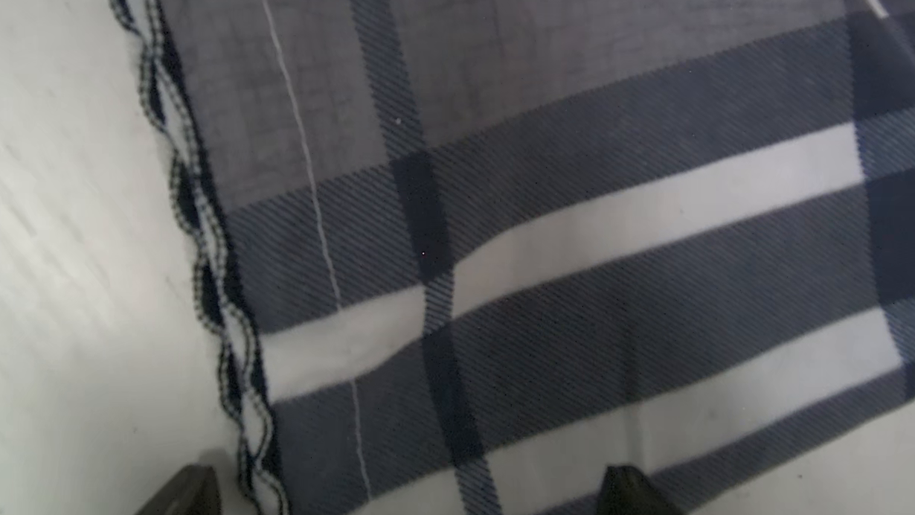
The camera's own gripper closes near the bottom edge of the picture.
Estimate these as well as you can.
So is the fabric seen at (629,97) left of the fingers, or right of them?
right

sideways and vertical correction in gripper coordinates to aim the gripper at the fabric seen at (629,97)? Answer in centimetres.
right: 5.1 cm, then up: 6.0 cm

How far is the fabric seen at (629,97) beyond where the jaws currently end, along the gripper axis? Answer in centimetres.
4.6 cm

